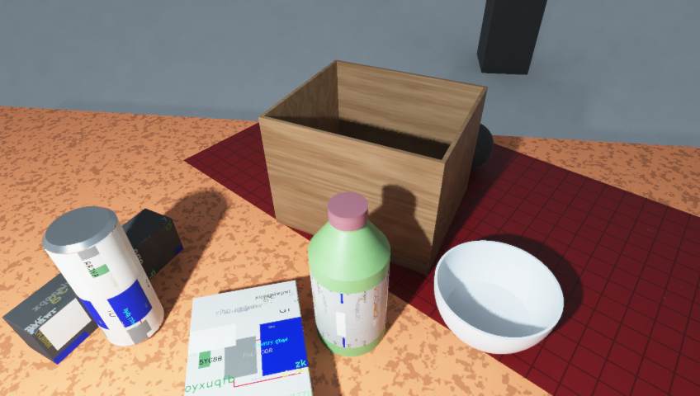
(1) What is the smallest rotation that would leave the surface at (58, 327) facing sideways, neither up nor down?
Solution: 0 deg
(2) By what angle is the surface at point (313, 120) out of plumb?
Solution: 0 deg
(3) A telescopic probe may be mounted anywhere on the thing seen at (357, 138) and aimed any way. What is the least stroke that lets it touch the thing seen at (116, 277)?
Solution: 16.0 centimeters
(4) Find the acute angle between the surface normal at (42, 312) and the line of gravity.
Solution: 0 deg
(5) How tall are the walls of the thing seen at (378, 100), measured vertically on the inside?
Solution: 14.3 centimeters
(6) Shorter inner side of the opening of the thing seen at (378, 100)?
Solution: 16.0 centimeters
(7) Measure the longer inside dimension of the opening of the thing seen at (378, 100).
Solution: 18.8 centimeters
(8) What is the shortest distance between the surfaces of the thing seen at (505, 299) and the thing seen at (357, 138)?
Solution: 1.7 centimeters
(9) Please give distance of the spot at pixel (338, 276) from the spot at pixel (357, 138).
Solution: 31.9 centimeters
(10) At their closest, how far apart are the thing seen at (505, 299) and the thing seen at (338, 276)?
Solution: 4.5 centimeters
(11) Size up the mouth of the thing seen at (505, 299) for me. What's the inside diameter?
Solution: 10.8 centimeters
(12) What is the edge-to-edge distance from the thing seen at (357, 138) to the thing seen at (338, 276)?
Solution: 5.8 centimeters
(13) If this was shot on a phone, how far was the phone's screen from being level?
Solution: 50 deg
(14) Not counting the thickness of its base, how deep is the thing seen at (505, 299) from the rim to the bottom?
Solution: 4.5 centimeters
